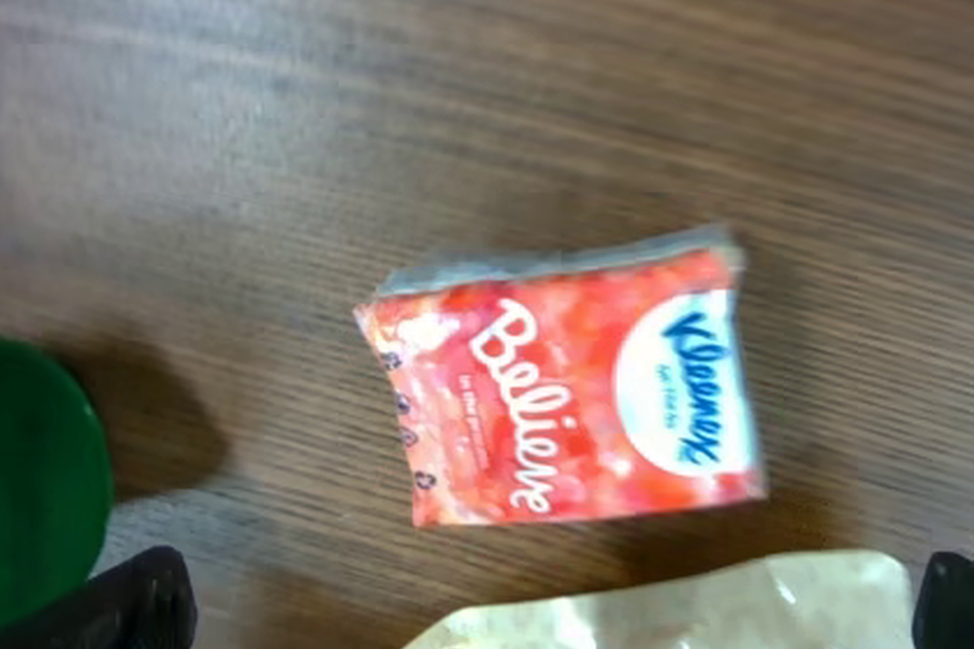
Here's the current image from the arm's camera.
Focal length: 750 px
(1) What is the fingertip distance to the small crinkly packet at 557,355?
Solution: 1.9 inches
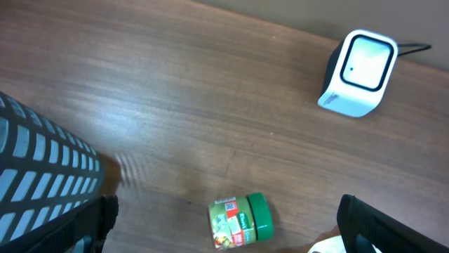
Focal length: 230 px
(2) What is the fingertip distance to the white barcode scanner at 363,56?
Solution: 15.3 inches
